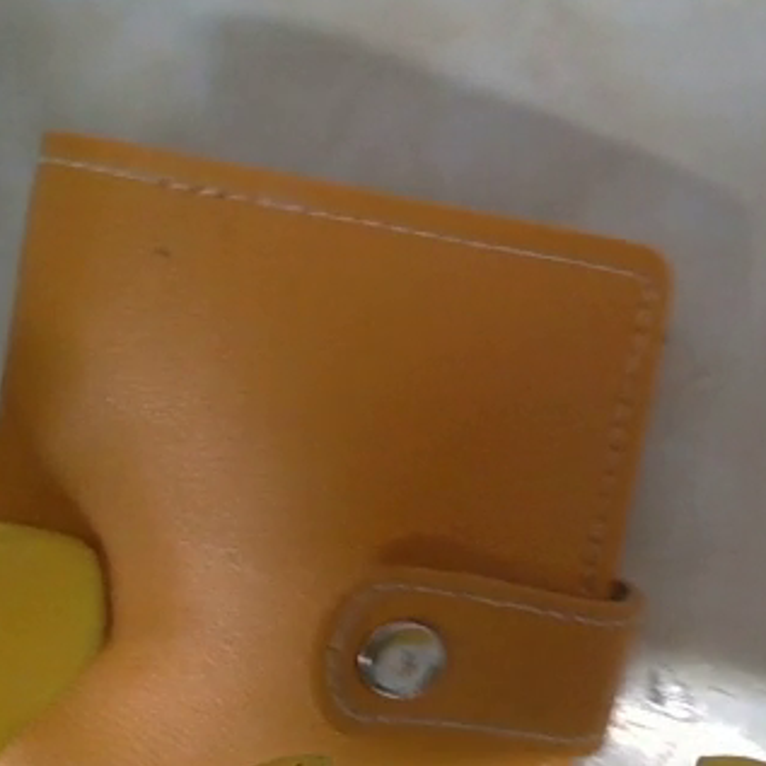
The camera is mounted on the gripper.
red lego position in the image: No red lego in this image.
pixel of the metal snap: <399, 660>
